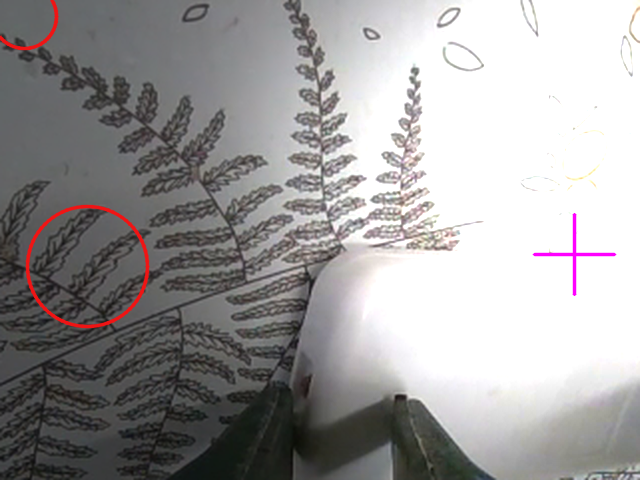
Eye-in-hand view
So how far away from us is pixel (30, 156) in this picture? 11.9cm
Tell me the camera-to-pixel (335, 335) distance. 13.6cm
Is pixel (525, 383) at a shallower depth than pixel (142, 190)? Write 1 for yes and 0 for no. 0
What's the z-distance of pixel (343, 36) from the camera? 13.5cm
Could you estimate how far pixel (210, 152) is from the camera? 13.1cm
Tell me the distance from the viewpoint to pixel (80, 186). 12.4cm
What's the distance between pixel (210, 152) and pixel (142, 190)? 1.3cm
